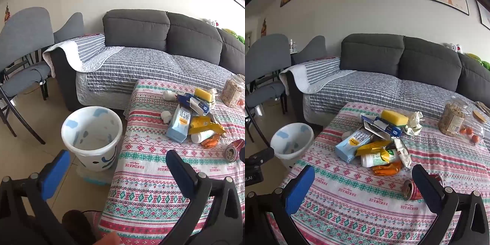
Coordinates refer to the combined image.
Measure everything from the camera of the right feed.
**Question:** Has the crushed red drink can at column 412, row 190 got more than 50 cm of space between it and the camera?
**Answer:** no

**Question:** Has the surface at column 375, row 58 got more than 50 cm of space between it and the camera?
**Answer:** yes

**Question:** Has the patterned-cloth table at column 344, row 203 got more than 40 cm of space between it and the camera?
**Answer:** no

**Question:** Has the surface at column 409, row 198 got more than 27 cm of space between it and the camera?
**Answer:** no

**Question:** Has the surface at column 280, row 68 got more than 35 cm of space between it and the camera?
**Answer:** yes

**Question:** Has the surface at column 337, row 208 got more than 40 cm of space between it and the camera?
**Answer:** no

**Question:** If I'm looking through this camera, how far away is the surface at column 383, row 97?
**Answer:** around 55.2 cm

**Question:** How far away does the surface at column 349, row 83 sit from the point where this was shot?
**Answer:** around 64.9 cm

